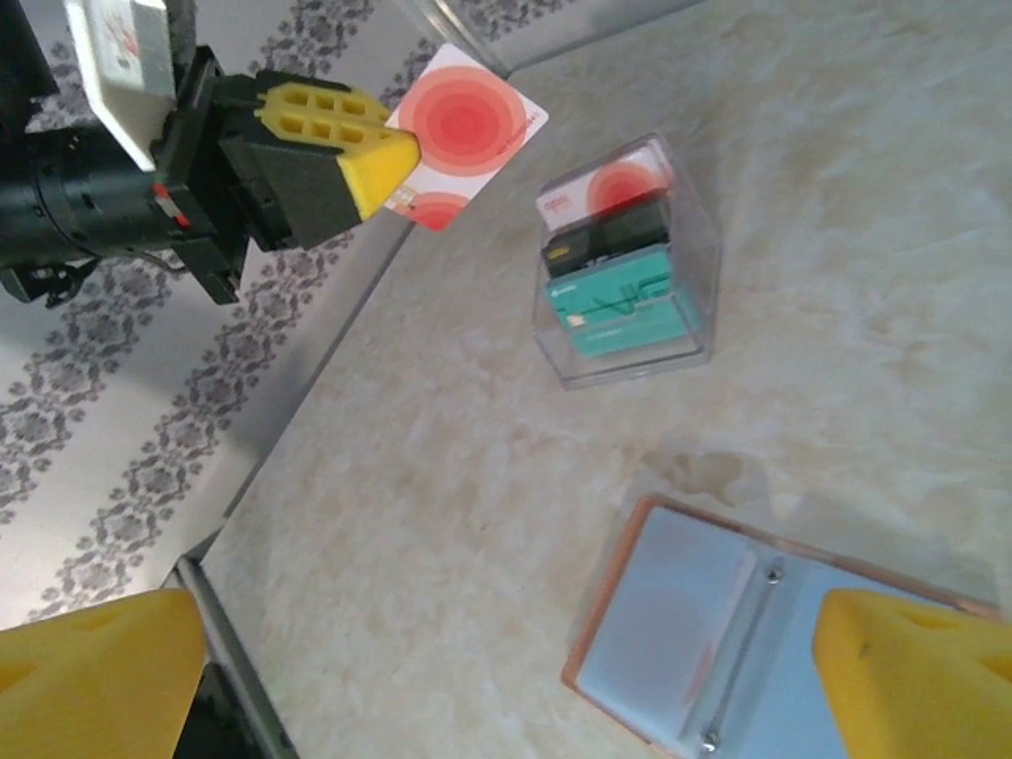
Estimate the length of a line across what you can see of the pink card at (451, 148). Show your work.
Physical size ≈ 5.1 cm
Endpoints: (397, 107), (491, 178)
Size in pixels = √((491 − 397)² + (178 − 107)²) = 118 px
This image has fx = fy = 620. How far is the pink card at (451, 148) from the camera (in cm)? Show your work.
Depth = focal length × physical size / size in pixels = 620 × 5.1 / 118 = 26.8 cm
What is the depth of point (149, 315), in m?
0.67
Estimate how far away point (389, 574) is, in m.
0.45
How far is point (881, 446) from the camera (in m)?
0.27
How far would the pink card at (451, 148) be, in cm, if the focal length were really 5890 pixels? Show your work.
Depth = focal length × physical size / size in pixels = 5890 × 5.1 / 118 = 254.6 cm
